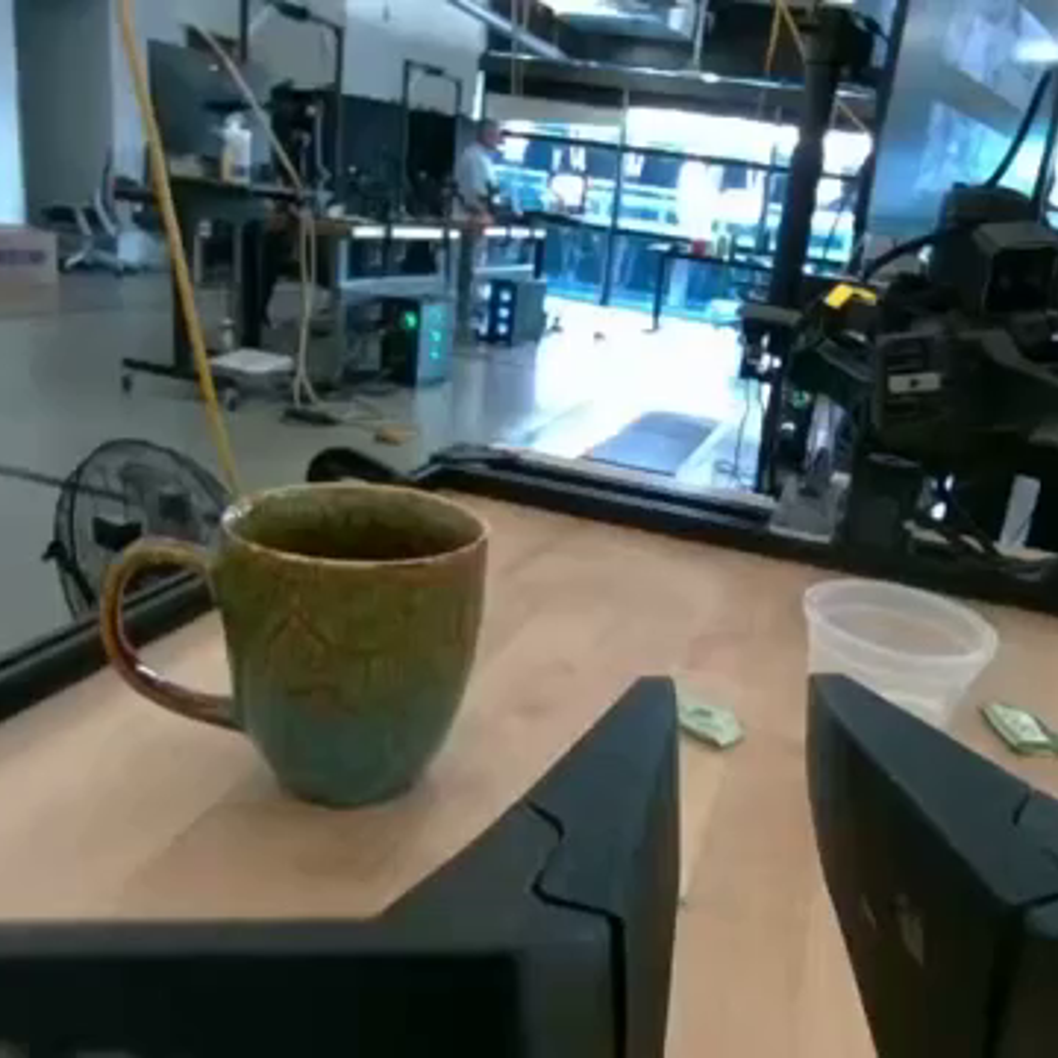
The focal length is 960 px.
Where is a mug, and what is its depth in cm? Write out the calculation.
Pixel: (342, 571)
Edge pixels: (104, 594), (467, 666)
Span in the image = √((467 − 104)² + (666 − 594)²) = 370 px
True span ≈ 14.4 cm
Distance = focal length × true span / span in the image = 960 × 14.4 / 370 = 37.4 cm
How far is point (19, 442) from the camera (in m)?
3.613
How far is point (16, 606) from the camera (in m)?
2.398
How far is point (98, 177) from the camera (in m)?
6.062
